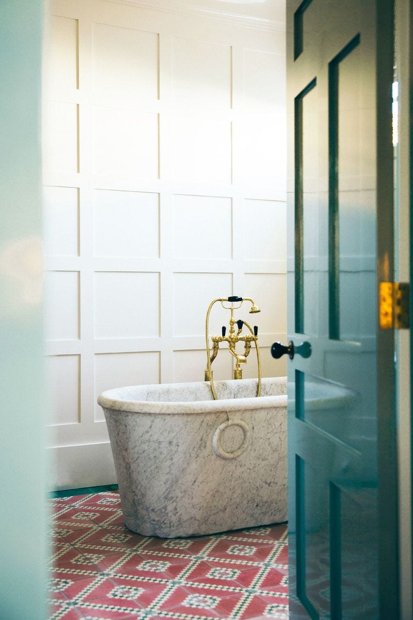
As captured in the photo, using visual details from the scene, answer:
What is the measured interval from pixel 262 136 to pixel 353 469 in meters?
3.22

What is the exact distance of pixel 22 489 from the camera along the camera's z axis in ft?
3.44

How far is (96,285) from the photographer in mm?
3805

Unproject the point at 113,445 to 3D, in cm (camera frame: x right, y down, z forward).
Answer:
(-46, 68, 300)

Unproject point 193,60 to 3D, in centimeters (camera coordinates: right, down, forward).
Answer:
(-9, -167, 400)

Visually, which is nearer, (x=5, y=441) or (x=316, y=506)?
(x=5, y=441)

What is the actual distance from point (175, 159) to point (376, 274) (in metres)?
2.83

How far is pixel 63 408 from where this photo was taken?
3723 millimetres

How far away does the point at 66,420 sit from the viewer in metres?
3.73

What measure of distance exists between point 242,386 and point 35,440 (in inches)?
106

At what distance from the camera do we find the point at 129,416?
2.84 m

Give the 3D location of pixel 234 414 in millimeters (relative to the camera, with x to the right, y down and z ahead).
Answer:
(138, 509, 2928)

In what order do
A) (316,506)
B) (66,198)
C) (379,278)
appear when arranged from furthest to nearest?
1. (66,198)
2. (316,506)
3. (379,278)

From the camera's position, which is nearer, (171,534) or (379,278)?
(379,278)

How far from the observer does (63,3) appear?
367 centimetres

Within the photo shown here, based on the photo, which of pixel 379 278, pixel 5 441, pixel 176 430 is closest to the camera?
pixel 5 441

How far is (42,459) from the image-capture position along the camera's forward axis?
1053 millimetres

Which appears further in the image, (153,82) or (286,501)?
(153,82)

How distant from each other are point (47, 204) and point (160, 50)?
10.5 ft

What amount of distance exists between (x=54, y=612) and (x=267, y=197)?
2.99m

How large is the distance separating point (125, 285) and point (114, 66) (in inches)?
54.9

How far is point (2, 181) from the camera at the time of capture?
1.02m

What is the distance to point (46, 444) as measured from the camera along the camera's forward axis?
1.07 metres
